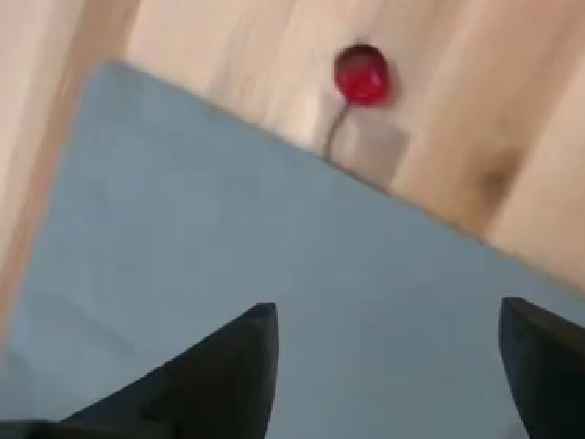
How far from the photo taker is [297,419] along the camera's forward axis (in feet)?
0.753

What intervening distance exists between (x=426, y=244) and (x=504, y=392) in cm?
6.9

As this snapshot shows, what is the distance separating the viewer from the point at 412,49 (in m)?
0.195

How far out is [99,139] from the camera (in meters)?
0.242

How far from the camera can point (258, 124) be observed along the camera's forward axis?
0.718 feet

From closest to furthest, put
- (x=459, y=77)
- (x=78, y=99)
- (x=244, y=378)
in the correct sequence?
1. (x=244, y=378)
2. (x=459, y=77)
3. (x=78, y=99)

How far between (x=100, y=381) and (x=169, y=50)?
6.47 inches

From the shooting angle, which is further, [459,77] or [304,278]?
[304,278]

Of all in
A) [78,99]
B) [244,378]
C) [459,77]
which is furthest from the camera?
[78,99]

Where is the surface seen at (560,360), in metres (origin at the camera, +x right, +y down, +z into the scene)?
(0.043, 0.022, 0.076)

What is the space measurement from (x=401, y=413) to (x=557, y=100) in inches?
5.59

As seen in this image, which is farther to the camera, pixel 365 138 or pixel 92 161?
pixel 92 161

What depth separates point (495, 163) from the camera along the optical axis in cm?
19.1

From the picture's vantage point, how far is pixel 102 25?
0.235 metres

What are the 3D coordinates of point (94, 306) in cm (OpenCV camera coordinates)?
(-9.6, 4.3, 25.6)

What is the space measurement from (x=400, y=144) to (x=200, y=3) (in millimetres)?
103

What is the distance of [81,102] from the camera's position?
0.797 feet

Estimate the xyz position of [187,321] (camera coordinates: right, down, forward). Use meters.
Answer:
(-0.048, 0.048, 0.240)

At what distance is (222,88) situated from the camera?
222mm

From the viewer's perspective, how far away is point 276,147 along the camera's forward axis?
21.6 centimetres

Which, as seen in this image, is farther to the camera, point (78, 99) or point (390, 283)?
point (78, 99)

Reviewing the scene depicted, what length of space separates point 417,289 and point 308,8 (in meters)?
0.122
